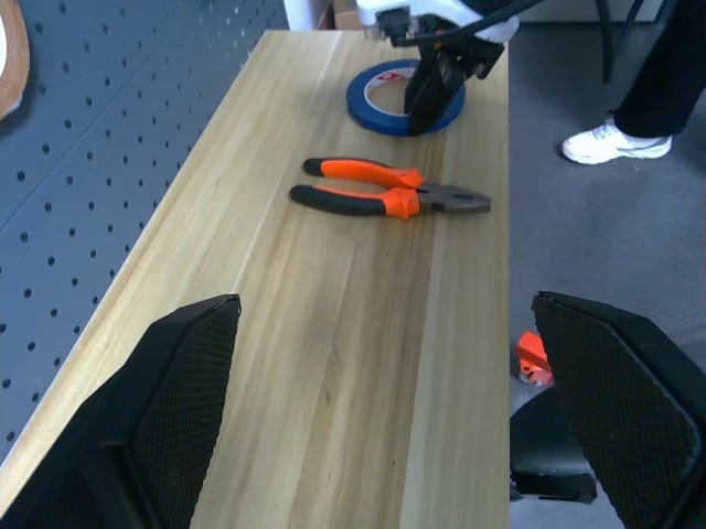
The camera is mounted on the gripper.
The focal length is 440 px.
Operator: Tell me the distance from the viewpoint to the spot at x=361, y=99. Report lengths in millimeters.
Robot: 418 millimeters.
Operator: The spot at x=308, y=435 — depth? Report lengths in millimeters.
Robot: 260 millimeters.
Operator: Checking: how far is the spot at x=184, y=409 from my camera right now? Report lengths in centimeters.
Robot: 7 centimeters.
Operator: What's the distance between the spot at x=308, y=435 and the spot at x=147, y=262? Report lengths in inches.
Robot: 8 inches.
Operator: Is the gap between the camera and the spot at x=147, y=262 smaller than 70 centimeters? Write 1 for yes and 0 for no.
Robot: 1
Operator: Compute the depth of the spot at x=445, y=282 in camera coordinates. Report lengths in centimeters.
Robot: 31 centimeters.
